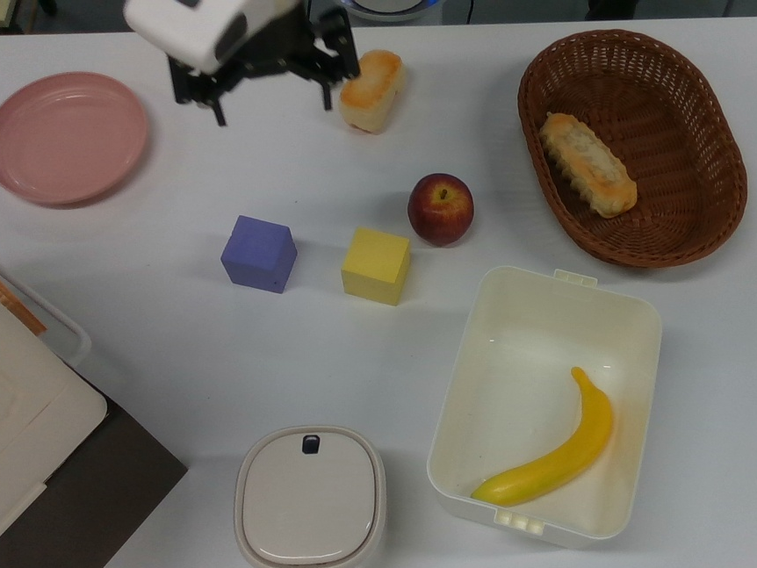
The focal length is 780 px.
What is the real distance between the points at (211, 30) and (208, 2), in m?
0.017
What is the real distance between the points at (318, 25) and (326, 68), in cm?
5.1
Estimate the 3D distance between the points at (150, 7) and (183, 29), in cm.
2.5
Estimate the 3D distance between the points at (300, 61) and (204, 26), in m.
0.143
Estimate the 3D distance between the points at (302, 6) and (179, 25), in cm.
10.7
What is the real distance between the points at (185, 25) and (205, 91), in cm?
15.5
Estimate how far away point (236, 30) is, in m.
0.501
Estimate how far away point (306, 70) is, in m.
0.627
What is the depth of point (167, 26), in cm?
48.3
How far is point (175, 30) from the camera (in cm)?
48.3
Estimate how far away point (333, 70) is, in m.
0.653
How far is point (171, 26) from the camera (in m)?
0.483
